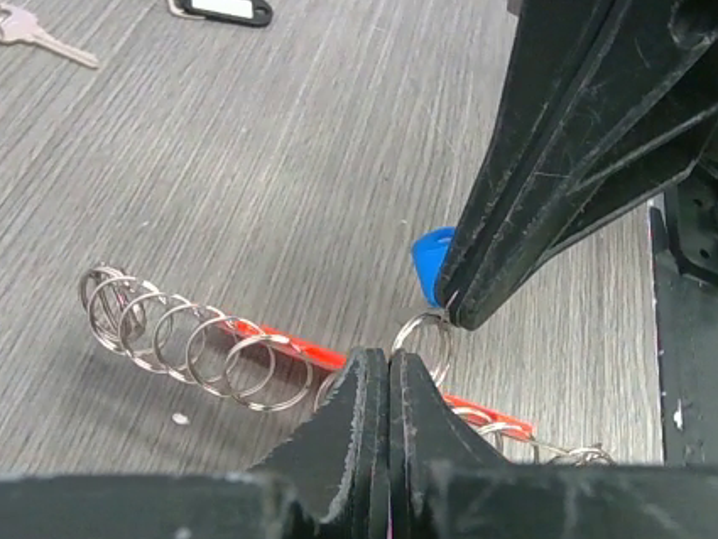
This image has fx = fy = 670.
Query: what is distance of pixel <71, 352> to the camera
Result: about 8.9 inches
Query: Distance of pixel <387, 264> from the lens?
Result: about 11.2 inches
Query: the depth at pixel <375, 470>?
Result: about 3.2 inches
